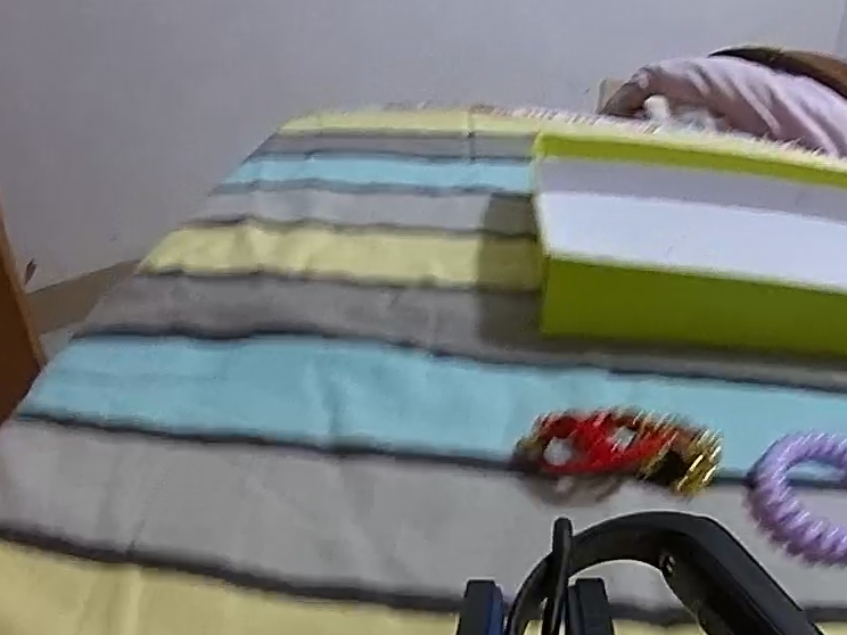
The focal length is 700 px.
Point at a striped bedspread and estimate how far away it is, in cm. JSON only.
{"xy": [269, 387], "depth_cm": 22.7}
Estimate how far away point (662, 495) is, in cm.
20.5
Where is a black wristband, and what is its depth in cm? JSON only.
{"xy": [753, 615], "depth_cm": 11.7}
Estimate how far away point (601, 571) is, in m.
0.183
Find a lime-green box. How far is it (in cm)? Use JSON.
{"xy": [790, 310], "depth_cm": 25.1}
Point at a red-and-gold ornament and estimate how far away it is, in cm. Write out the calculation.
Pixel: (614, 452)
Edge pixels: (524, 436), (721, 459)
Size in pixels = √((721 - 524)² + (459 - 436)²) = 198 px
True size ≈ 6.0 cm
Depth = focal length × true size / size in pixels = 700 × 6.0 / 198 = 21.2 cm
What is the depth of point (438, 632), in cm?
16.5
